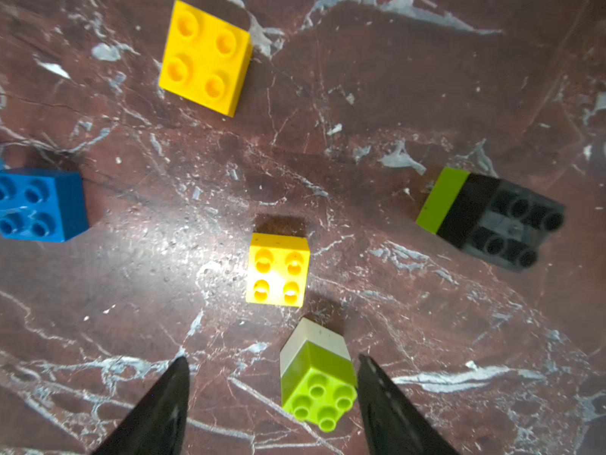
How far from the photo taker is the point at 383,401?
0.078 metres

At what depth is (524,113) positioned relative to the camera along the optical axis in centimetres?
14.5

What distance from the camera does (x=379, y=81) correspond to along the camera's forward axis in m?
0.131

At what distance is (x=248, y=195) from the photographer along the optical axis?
14.1cm

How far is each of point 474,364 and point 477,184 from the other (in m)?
0.136

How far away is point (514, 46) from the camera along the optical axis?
134 mm

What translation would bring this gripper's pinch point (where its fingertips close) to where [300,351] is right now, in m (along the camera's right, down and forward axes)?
(0.009, 0.019, 0.057)

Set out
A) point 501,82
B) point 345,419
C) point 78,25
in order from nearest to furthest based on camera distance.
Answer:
point 78,25, point 501,82, point 345,419

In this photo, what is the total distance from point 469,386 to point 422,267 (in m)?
0.103

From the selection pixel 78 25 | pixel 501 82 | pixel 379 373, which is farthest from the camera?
pixel 501 82

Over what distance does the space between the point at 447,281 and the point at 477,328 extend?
0.043 meters

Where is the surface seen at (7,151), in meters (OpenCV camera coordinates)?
(-0.160, -0.038, 0.119)

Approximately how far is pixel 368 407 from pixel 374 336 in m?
0.095

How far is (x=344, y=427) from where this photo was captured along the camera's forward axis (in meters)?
0.206

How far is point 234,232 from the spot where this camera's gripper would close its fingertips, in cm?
7.6

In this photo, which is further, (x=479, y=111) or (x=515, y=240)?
(x=479, y=111)

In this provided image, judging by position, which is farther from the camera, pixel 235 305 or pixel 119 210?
pixel 235 305

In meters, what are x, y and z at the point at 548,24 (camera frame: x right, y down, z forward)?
(0.114, -0.089, 0.133)

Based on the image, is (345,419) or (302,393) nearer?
(302,393)

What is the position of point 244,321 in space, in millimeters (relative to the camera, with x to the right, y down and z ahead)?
(-40, 58, 167)

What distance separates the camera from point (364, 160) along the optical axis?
14.3 centimetres

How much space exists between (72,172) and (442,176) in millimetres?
202

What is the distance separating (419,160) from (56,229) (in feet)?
0.636

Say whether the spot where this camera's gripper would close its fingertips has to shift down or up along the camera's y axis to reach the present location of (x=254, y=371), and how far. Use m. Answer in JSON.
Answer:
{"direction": "down", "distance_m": 0.046}

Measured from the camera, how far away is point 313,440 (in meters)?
0.207

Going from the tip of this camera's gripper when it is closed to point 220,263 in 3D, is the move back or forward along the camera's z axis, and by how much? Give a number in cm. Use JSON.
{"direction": "forward", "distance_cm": 5.7}

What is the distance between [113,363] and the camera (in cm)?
16.6
